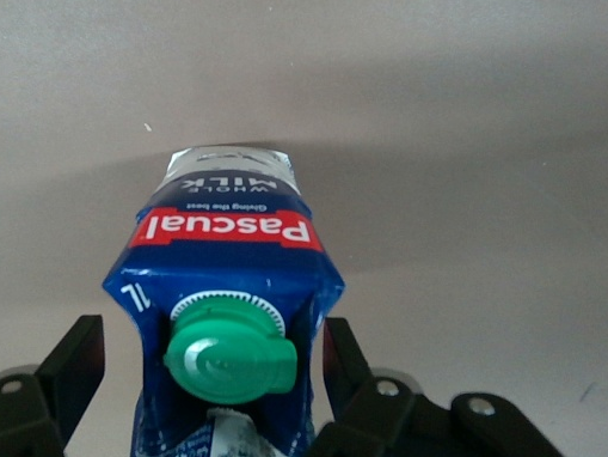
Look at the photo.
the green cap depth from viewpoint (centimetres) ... 12
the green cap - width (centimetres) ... 3
